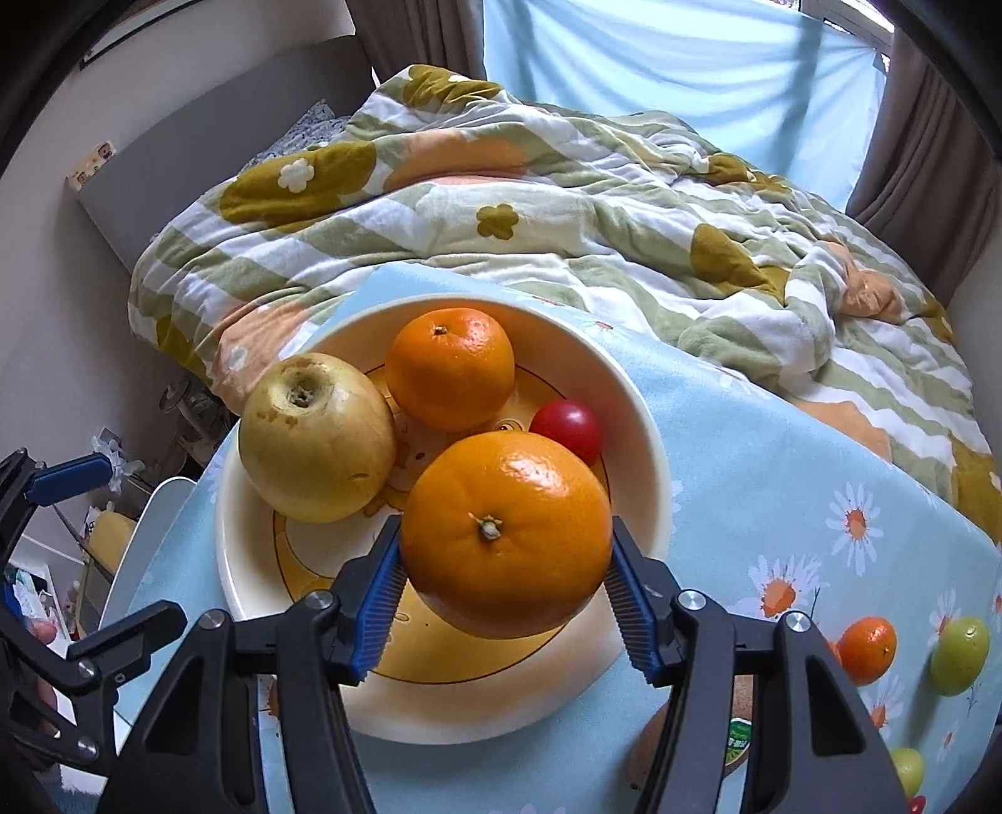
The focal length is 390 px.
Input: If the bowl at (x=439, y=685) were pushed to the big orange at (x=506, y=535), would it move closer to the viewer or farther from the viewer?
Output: Closer.
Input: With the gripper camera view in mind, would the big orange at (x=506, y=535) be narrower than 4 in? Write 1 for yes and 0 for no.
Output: 1
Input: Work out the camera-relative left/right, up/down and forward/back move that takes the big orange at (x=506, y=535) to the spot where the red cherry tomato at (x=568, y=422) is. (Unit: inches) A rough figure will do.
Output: 1 in to the right, 1 in up, 3 in forward.
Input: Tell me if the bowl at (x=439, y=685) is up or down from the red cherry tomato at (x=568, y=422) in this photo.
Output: Down.
